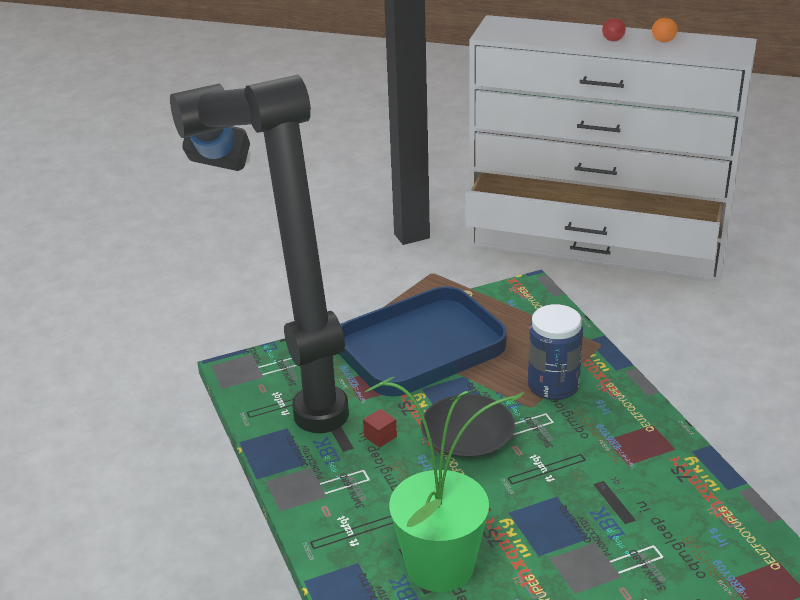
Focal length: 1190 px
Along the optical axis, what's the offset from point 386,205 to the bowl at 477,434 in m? -2.14
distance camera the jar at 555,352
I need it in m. 1.83
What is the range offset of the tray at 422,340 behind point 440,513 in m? 0.50
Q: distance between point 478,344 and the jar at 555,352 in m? 0.21
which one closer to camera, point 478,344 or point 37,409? point 478,344
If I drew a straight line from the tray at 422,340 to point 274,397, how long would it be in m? 0.28
